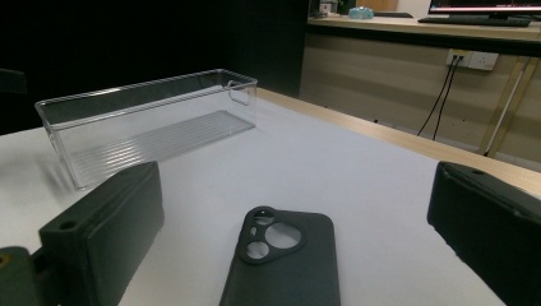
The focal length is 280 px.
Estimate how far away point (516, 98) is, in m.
1.151
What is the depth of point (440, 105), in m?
1.334
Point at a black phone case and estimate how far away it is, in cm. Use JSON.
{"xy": [286, 278], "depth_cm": 19.1}
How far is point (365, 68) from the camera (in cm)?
151.0
